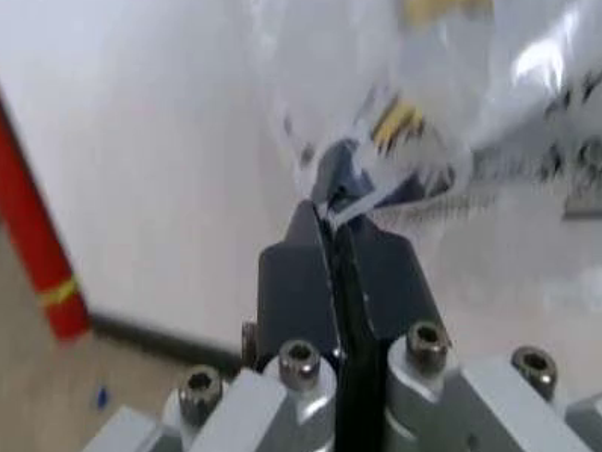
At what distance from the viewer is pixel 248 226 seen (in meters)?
0.64

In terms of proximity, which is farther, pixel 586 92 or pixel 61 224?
pixel 61 224

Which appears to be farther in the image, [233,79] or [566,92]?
[233,79]

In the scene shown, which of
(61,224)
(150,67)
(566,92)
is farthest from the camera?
(61,224)

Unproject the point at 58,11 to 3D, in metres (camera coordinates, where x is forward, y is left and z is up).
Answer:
(0.665, 0.342, 0.225)

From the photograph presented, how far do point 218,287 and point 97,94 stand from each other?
274 mm

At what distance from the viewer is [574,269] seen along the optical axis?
43.6 centimetres

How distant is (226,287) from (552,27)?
48.9 cm

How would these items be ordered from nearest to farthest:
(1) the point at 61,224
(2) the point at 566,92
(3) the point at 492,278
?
(2) the point at 566,92 → (3) the point at 492,278 → (1) the point at 61,224

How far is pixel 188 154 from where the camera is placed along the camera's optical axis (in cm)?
64.1

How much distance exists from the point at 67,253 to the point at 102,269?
104 millimetres

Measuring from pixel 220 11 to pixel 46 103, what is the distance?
0.41m

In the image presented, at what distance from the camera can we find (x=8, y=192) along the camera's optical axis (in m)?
0.93

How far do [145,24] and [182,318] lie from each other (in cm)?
37.4

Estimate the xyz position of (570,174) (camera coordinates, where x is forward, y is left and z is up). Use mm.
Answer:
(401, -212, 30)

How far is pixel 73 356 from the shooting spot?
0.99 m

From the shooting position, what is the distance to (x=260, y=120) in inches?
21.77

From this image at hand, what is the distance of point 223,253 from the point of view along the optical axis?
0.68 meters

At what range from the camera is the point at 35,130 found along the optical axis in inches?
32.46

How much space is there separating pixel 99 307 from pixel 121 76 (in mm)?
449

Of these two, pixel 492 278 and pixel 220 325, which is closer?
pixel 492 278

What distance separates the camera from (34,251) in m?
0.97

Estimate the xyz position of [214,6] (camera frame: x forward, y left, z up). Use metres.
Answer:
(0.525, 0.096, 0.177)
